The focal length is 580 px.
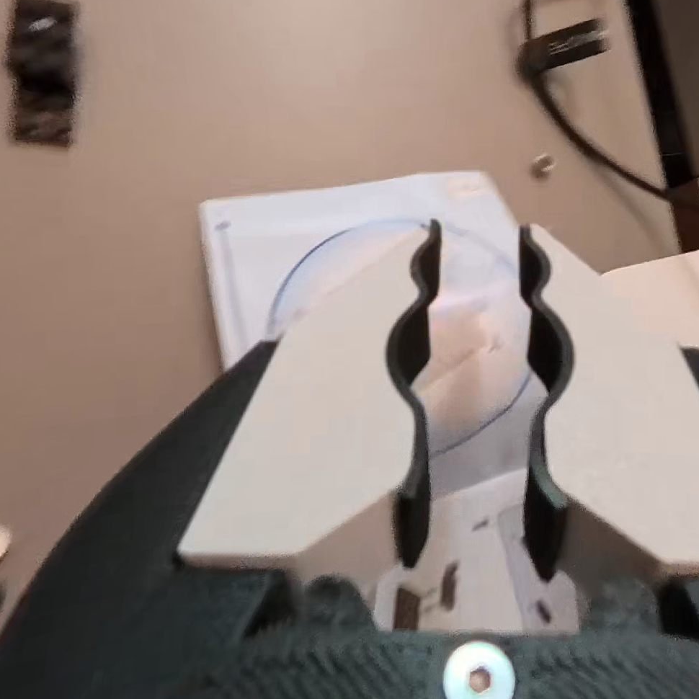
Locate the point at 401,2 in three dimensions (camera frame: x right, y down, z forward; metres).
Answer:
(0.020, -0.136, 0.216)

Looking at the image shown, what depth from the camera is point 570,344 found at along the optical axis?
3.50 inches

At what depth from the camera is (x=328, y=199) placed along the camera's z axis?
205mm

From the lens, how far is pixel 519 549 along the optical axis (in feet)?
0.707

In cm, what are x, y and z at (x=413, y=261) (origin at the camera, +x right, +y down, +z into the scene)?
(1.3, -1.7, 11.4)

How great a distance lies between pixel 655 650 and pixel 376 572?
0.116 ft

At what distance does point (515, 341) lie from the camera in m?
0.190

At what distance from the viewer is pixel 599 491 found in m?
0.068

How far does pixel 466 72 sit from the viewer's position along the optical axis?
21.9 centimetres

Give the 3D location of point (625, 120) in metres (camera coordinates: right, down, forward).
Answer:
(0.122, -0.101, 0.229)

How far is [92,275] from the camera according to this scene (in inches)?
7.89

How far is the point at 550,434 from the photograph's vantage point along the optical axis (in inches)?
2.99

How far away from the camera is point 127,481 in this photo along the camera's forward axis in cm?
8.2

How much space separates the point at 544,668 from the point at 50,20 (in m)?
0.213
